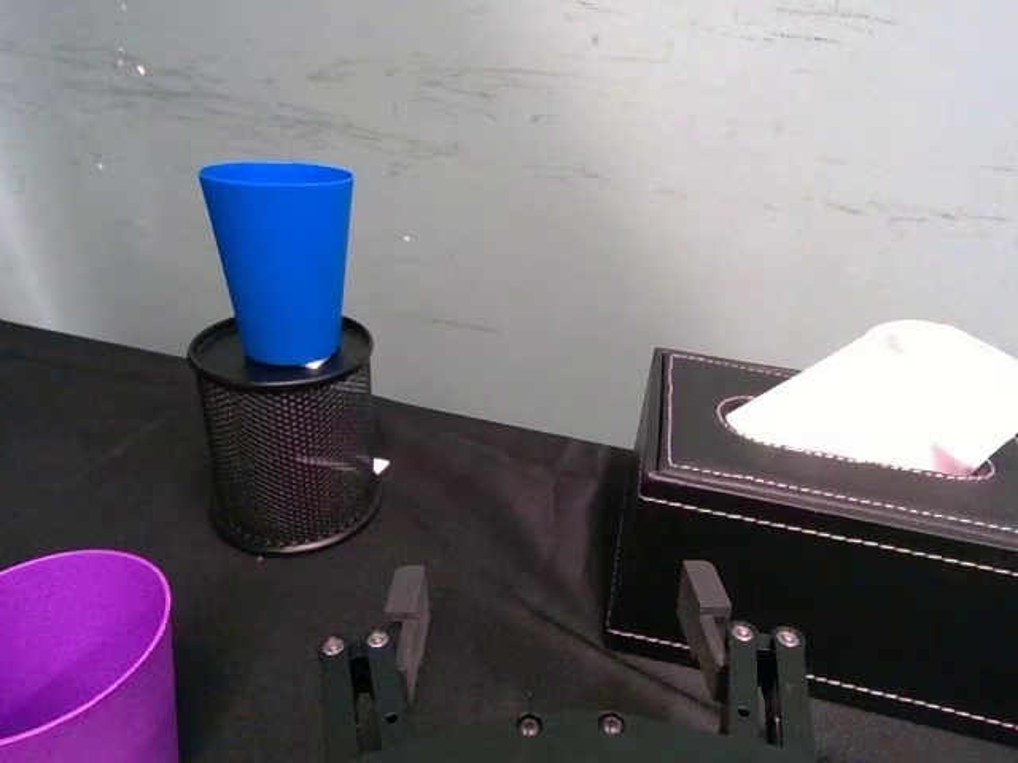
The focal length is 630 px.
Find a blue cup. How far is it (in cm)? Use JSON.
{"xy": [282, 259], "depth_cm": 25.6}
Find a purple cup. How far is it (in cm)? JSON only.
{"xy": [72, 655], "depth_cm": 20.0}
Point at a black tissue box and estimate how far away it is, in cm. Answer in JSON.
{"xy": [827, 541], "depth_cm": 22.2}
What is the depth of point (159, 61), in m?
0.677
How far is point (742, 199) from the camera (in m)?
0.575
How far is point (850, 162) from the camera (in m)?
0.537
